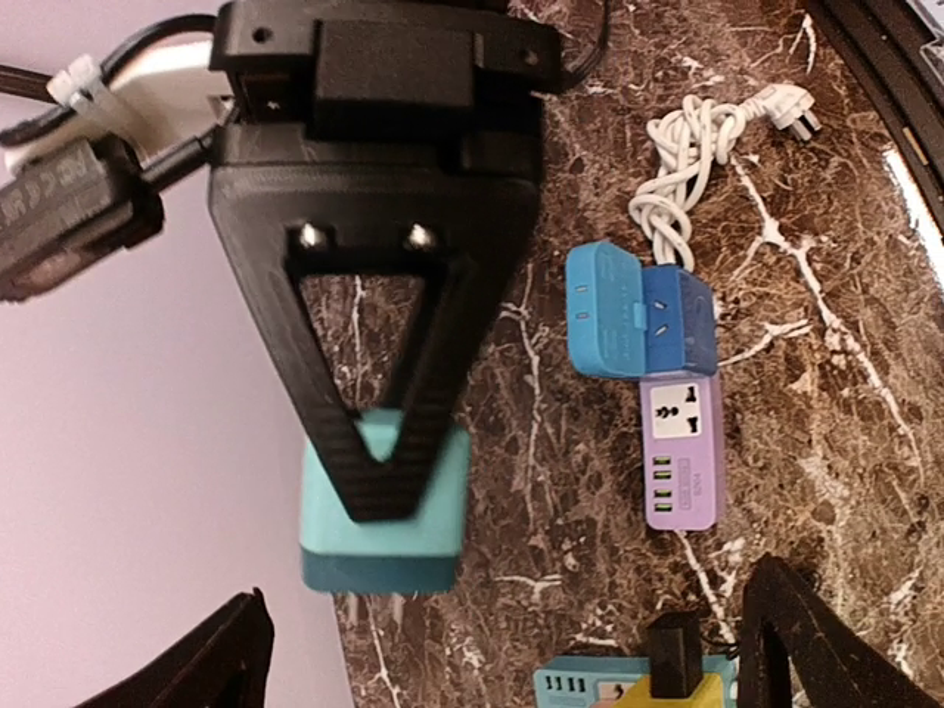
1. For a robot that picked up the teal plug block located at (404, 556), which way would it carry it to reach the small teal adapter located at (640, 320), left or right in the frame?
Right.
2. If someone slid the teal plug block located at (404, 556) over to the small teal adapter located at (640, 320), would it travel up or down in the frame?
Up.
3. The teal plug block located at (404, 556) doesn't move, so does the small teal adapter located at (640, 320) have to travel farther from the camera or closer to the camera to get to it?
Closer.
